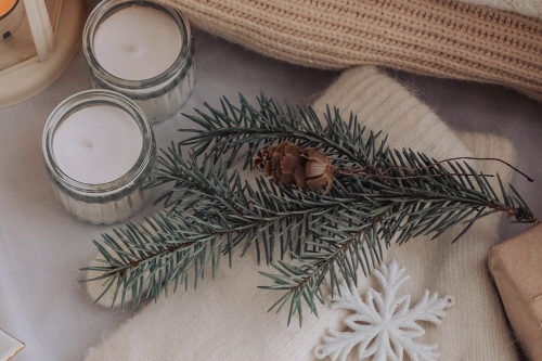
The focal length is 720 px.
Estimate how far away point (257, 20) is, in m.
0.530
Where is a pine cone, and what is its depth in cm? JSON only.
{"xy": [296, 166], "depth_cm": 41.6}
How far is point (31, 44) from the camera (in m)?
0.557
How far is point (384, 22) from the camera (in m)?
0.529
